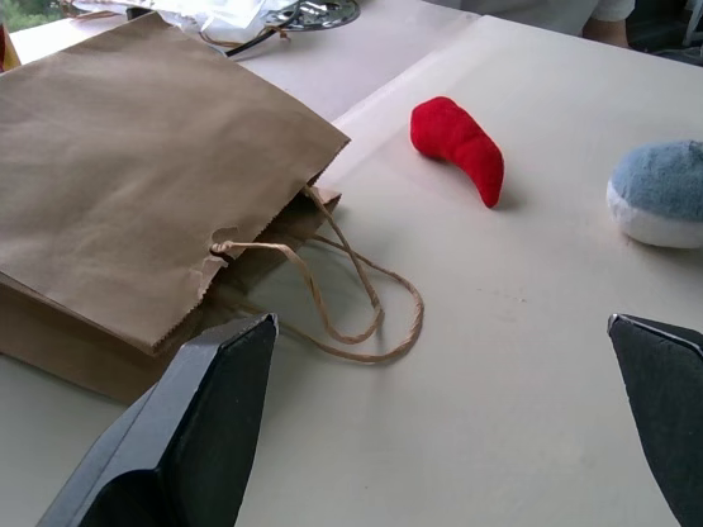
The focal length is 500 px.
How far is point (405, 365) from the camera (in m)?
0.263
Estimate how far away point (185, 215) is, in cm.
24.7
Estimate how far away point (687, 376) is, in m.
0.079
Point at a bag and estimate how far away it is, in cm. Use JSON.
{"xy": [139, 165], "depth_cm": 25.4}
